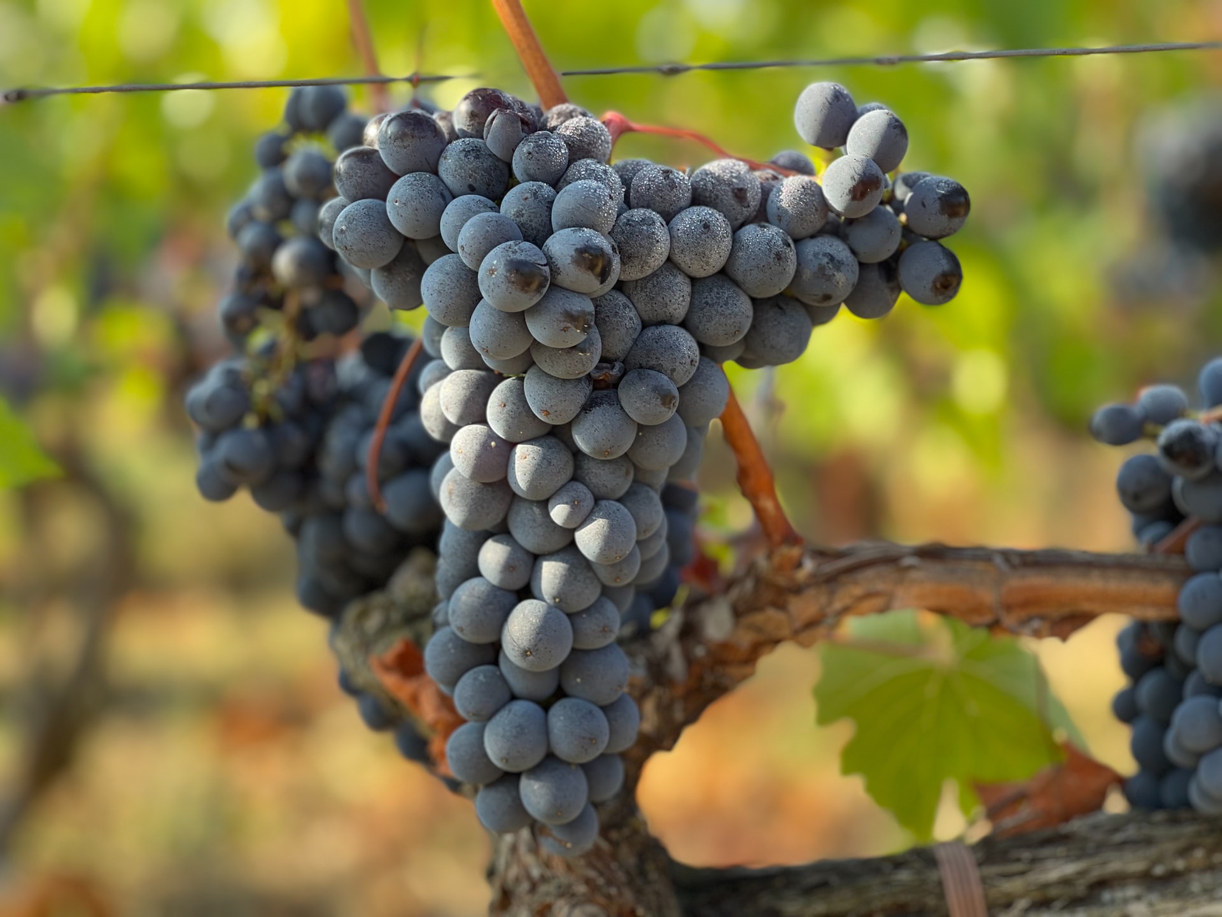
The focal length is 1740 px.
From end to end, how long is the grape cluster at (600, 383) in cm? Roughly 17.1 centimetres.
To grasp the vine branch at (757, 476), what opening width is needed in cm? Roughly 0.9 centimetres.
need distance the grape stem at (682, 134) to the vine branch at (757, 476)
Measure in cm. Roughly 8.4 centimetres.
